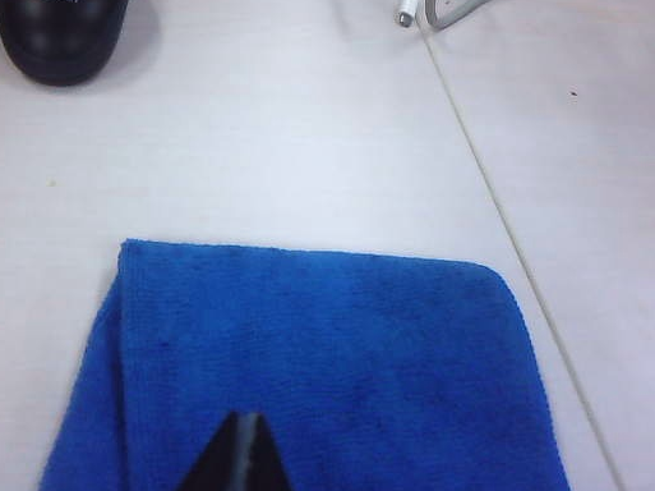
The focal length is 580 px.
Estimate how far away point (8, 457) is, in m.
0.185
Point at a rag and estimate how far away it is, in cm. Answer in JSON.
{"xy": [316, 365], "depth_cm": 20.9}
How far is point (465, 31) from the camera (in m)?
0.423
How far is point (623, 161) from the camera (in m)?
0.362
